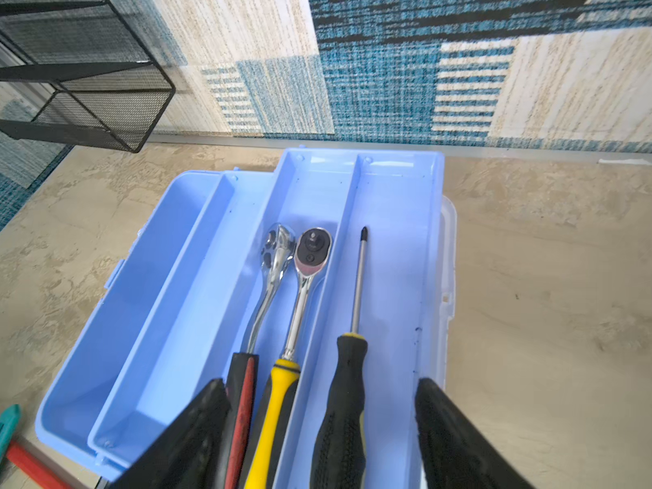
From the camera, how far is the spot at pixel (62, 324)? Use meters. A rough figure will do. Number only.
0.37
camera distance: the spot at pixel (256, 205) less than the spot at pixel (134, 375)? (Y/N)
N
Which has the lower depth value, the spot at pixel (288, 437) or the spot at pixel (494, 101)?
spot at pixel (288, 437)
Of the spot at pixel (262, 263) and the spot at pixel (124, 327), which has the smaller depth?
spot at pixel (262, 263)
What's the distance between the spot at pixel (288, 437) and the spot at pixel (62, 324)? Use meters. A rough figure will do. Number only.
0.41
